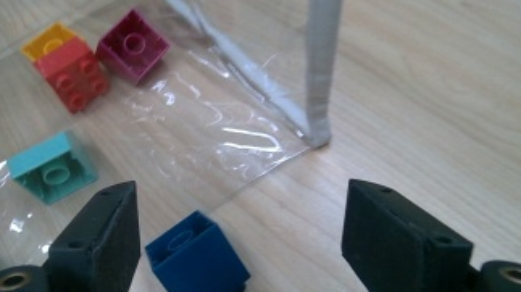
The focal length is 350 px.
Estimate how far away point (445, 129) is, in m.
0.18
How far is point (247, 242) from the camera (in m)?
0.17
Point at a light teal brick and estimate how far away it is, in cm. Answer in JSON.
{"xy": [52, 166], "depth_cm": 17.7}
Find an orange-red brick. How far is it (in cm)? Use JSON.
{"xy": [73, 73], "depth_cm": 20.4}
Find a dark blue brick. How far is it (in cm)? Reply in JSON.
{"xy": [197, 263], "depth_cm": 13.9}
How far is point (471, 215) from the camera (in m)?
0.16
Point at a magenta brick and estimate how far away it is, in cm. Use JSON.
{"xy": [133, 44], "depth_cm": 21.7}
